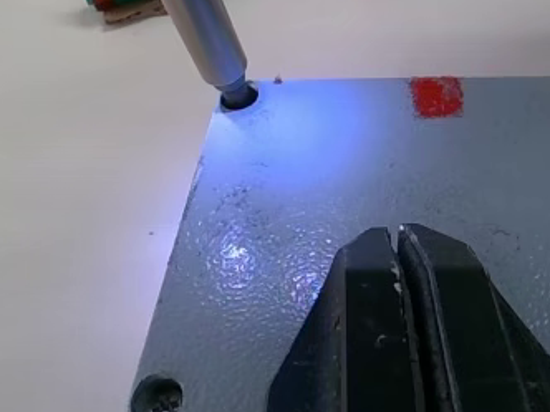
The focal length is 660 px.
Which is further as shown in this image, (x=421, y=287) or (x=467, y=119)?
(x=467, y=119)

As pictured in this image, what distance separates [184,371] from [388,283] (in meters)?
0.036

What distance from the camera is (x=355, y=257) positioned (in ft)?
0.307

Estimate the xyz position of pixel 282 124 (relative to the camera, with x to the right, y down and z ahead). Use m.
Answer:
(0.002, -0.016, 0.126)

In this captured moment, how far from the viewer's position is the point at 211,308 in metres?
0.107

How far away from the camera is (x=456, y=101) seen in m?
0.121

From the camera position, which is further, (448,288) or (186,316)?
(186,316)

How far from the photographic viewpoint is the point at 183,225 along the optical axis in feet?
0.384

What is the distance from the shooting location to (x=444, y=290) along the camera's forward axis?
0.082 m

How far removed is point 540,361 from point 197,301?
0.056 m

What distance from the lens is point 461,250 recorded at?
3.68 inches

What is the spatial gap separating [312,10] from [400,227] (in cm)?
14.2

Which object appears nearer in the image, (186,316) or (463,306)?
(463,306)

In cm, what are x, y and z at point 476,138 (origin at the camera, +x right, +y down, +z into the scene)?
(3.7, -1.2, 11.6)

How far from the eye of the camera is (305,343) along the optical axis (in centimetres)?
7.8

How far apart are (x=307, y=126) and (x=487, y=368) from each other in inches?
2.71

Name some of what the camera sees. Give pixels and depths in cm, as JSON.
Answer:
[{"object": "lid", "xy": [466, 215], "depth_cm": 10.7}]

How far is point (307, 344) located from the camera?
77mm
